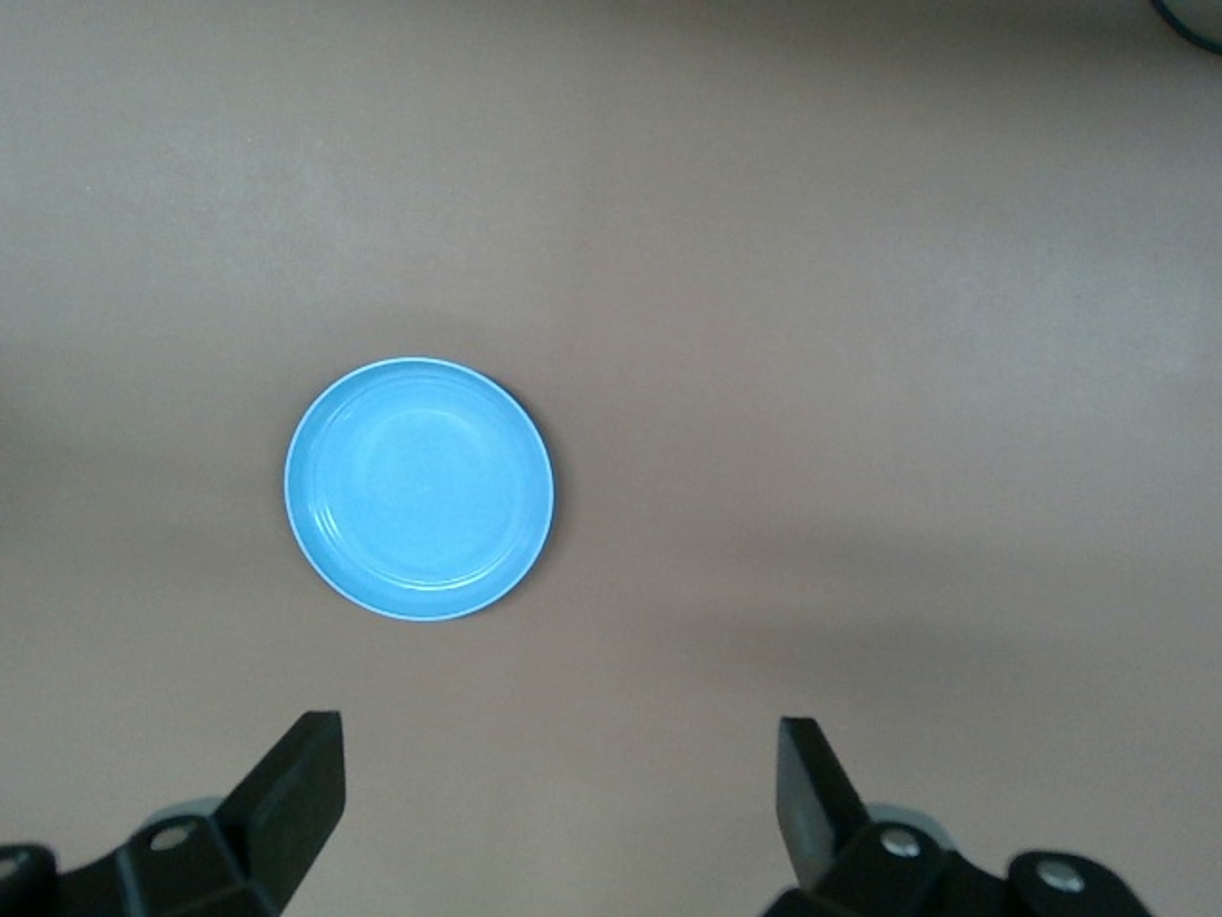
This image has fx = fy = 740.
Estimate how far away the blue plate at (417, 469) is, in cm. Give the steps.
Real size ≈ 19.8 cm
Edges: (285, 489), (552, 489)
Size in the image = 552 − 285 = 267 px
Depth = focal length × real size / size in the image = 740 × 19.8 / 267 = 54.9 cm
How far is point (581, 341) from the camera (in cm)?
55.4
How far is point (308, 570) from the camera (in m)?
0.57
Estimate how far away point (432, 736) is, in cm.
59.8
